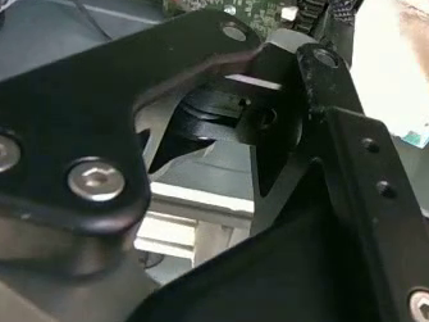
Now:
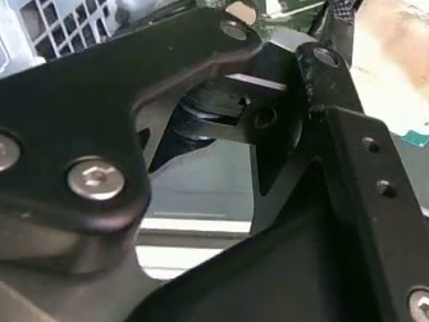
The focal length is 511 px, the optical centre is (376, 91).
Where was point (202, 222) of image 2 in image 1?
hidden
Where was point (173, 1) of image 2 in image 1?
out of view
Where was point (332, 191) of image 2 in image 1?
on the gripper
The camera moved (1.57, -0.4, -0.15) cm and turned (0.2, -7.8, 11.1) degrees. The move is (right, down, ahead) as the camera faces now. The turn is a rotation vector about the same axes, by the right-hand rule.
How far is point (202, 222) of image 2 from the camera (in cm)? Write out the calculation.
In image 1: hidden, so can't triangulate
Estimated depth ~ 23.6 cm
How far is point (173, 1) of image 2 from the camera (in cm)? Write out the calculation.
In image 1: out of view, so can't triangulate
Estimated depth ~ 34.9 cm
